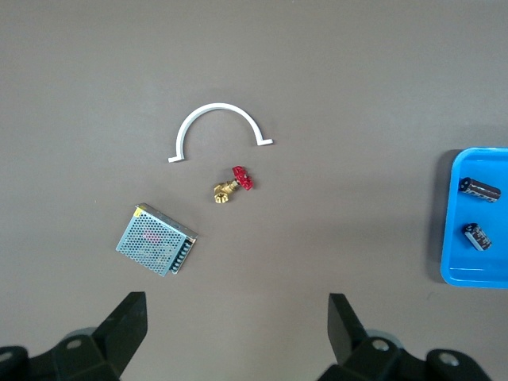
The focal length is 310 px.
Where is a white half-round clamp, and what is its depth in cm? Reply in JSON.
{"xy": [214, 106], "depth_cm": 57.1}
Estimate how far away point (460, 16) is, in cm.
54.7
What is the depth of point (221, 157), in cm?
60.3
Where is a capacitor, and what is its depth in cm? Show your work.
Location: (471, 230)
Opposite edges: (467, 224), (486, 249)
Size in pixels = sqrt((486 - 467)^2 + (249 - 224)^2) = 31 px
Real size ≈ 5.5 cm
Distance = focal length * real size / size in pixels = 310 * 5.5 / 31 = 55.0 cm
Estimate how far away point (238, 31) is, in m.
0.57
